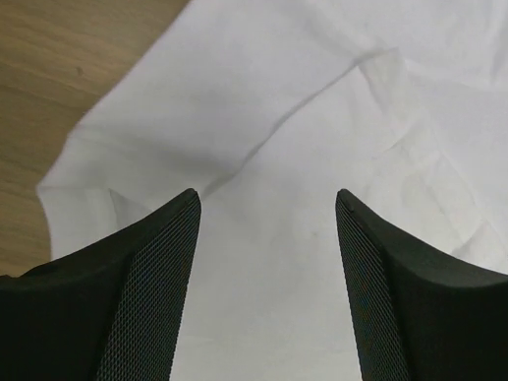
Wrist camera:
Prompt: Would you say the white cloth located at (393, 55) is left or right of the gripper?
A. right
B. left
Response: A

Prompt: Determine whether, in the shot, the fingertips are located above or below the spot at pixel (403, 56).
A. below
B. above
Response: A

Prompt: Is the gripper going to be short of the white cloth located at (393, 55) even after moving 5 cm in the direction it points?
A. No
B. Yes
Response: B

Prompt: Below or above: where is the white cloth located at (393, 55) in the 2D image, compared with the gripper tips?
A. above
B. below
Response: A

